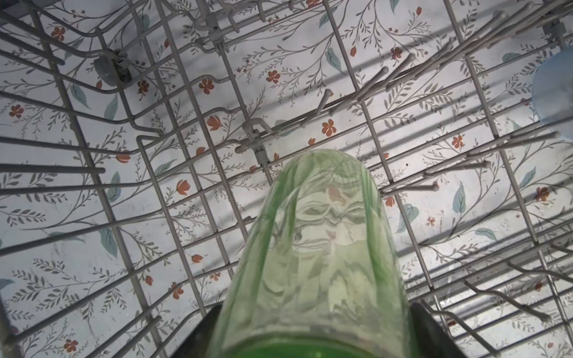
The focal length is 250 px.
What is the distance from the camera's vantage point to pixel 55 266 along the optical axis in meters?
0.313

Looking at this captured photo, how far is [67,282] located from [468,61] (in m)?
0.499

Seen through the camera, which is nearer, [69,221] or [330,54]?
[330,54]

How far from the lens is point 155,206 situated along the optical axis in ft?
0.983

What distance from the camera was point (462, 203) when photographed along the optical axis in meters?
0.256

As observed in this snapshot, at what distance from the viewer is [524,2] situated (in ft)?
0.806

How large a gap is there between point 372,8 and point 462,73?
4.72 inches

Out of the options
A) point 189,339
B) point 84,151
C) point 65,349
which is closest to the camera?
point 189,339

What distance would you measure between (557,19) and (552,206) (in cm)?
17.6

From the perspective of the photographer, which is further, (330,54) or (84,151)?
(330,54)

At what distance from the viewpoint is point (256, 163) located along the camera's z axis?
285mm

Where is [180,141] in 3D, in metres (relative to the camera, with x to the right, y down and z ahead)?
(-0.100, -0.034, 0.259)

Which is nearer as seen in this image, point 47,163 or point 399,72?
point 399,72

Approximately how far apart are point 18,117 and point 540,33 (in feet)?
1.927

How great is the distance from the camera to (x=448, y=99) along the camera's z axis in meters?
0.257

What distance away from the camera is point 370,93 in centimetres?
26.7

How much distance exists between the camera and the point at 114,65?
26.6 centimetres

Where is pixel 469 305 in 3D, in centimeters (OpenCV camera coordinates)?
(20.0, 13.0, 25.5)

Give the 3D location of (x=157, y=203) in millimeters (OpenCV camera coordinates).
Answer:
(-140, 25, 299)

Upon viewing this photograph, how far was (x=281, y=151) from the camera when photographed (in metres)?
0.280

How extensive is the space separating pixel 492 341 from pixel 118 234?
37.6 cm

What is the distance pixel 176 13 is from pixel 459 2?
31.3cm

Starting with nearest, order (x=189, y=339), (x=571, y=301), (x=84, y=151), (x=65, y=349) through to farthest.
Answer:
(x=189, y=339)
(x=84, y=151)
(x=571, y=301)
(x=65, y=349)
